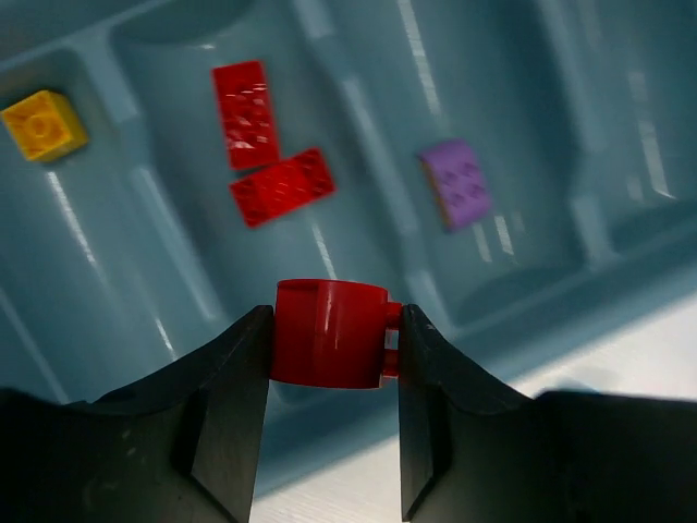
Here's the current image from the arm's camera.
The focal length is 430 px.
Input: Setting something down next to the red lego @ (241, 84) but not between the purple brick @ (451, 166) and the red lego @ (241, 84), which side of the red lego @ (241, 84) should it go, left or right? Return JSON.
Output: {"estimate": "left"}
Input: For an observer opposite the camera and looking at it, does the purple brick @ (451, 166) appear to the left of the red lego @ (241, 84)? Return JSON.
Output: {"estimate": "yes"}
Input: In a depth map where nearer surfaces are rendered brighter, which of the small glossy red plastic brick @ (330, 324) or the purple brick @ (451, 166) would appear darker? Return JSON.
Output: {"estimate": "the purple brick"}
